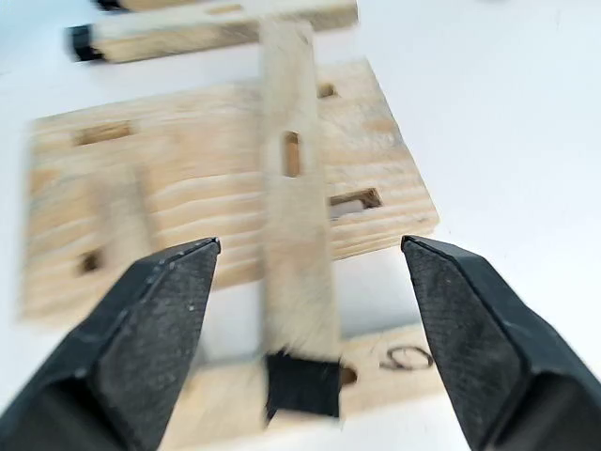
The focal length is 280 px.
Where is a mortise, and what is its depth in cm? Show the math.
Location: (114, 131)
Endpoints: (75, 138), (130, 127)
Span in pixels = sqrt((130 - 75)^2 + (138 - 127)^2) = 56 px
Physical span: about 3.5 cm
Depth = focal length * physical span / span in pixels = 280 * 3.5 / 56 = 17.5 cm
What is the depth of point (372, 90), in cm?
20.4
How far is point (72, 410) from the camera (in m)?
0.050
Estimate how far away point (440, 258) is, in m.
0.075
